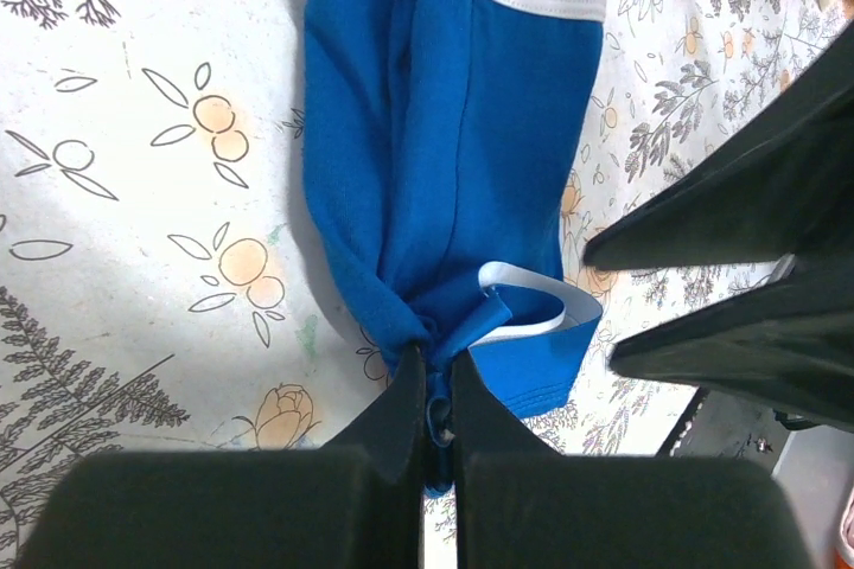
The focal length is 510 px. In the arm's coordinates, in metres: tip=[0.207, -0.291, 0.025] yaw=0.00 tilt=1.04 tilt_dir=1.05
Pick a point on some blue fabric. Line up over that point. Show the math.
Blue fabric: at (450, 80)
Where the gripper would land: (407, 347)
Offset right in the picture ≈ 0.002 m
Offset up in the picture ≈ 0.080 m
Picture right, in the arm's axes = (cos(yaw), sin(yaw)) = (cos(0.00), sin(0.00)) = (1.000, 0.000)
Picture up, in the arm's axes = (-sin(yaw), cos(yaw)) = (0.000, 1.000)
Move = offset right × picture right + offset up × picture up = 0.002 × (1.000, 0.000) + 0.080 × (0.000, 1.000) = (0.002, 0.080) m
Target = tip + move = (0.207, -0.291) + (0.002, 0.080) = (0.209, -0.211) m
Length of the move = √(0.002² + 0.080²) = 0.080 m
Lined up to begin with (within 0.02 m)? 0.080 ≥ 0.02, so no
